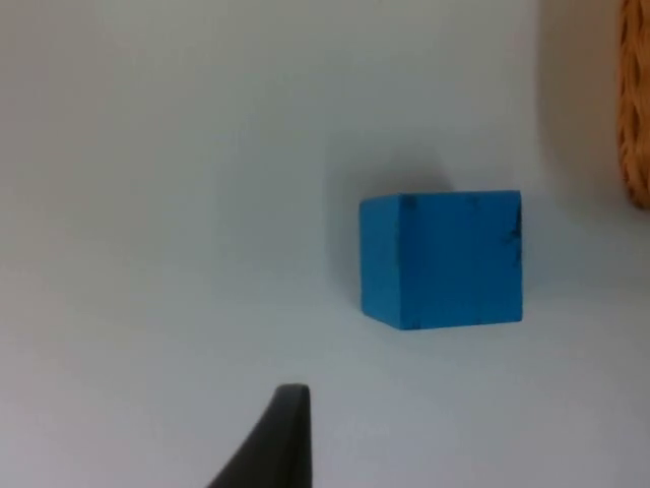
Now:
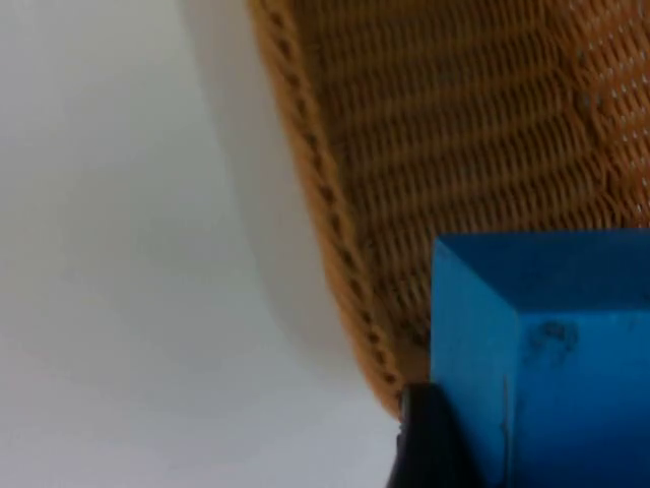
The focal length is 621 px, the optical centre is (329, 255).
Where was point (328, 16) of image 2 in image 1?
out of view
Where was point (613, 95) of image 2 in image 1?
out of view
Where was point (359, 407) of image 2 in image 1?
[583, 234]
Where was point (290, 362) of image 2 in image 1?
[538, 169]
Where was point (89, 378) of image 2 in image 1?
[365, 111]
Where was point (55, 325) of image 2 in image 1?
[349, 49]
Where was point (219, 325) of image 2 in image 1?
[488, 109]
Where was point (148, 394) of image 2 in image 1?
[410, 148]
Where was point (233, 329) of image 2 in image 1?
[498, 118]
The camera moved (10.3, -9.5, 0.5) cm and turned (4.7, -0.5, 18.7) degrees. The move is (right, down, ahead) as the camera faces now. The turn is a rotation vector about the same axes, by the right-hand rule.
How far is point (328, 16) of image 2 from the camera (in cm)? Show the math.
In image 1: out of view, so can't triangulate
Estimated depth ~ 30.3 cm
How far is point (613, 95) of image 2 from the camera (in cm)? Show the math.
In image 1: out of view, so can't triangulate
Estimated depth ~ 31.1 cm
